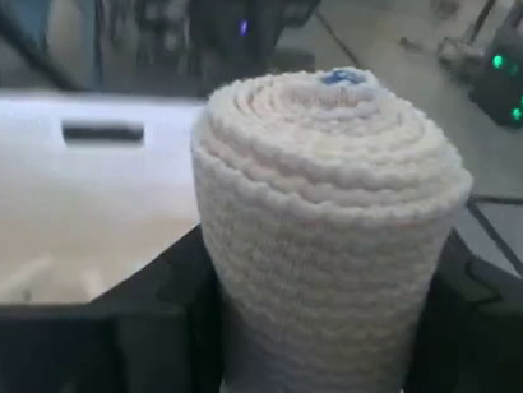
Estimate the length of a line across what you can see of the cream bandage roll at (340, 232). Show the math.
Physical span ~ 4.0 cm
Endpoints: (207, 245), (450, 223)
Span in the image = sqrt((450 - 207)**2 + (245 - 223)**2) = 244 px
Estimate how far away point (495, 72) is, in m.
3.054
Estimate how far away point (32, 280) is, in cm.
47.5
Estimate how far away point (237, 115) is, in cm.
6.7
